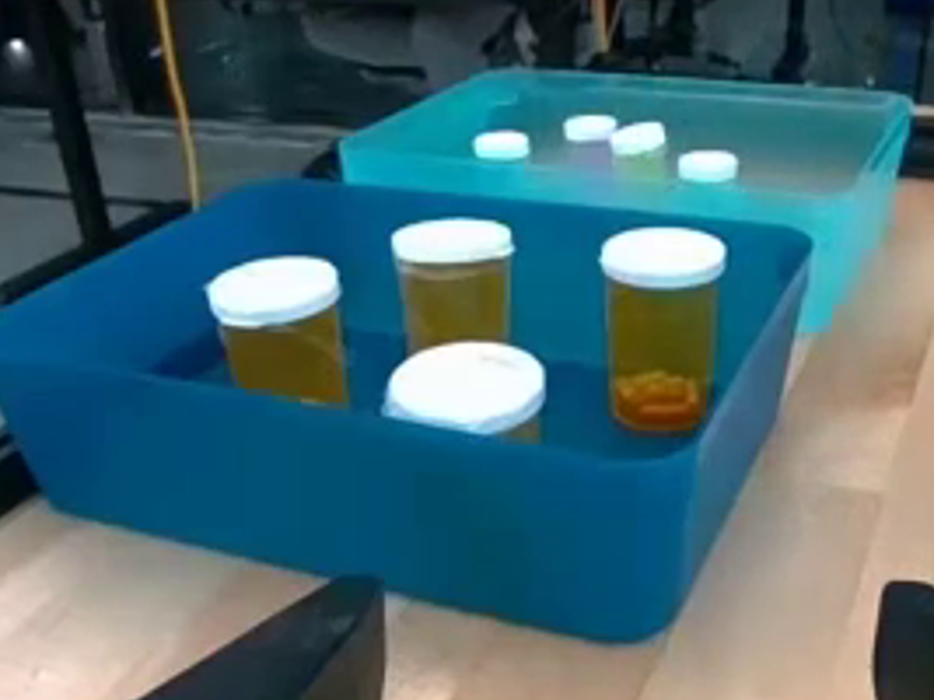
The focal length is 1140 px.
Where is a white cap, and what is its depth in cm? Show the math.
Position in the image: (467, 383)
Endpoints: (390, 388), (543, 388)
Size in the image = 543 − 390 = 153 px
Physical size ≈ 4.4 cm
Depth = focal length × physical size / size in the image = 1140 × 4.4 / 153 = 32.8 cm
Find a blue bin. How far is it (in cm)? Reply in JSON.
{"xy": [550, 533], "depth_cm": 31.0}
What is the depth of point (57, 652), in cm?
33.6
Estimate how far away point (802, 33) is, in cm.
251.6
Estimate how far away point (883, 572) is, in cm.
35.6
